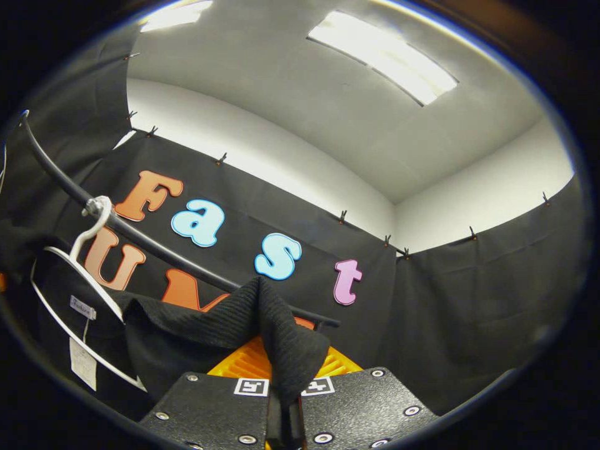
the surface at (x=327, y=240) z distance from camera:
44 inches
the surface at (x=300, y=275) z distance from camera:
37 inches
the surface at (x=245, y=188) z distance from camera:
42 inches
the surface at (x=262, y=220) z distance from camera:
40 inches
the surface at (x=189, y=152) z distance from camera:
41 inches
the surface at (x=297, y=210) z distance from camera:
45 inches
